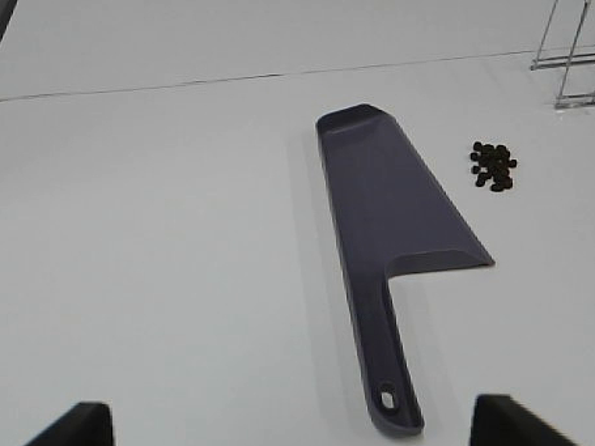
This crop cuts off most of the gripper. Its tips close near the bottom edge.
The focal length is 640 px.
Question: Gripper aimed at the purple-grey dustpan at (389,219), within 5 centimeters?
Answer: no

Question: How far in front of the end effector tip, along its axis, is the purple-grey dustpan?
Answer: 39.7 centimeters

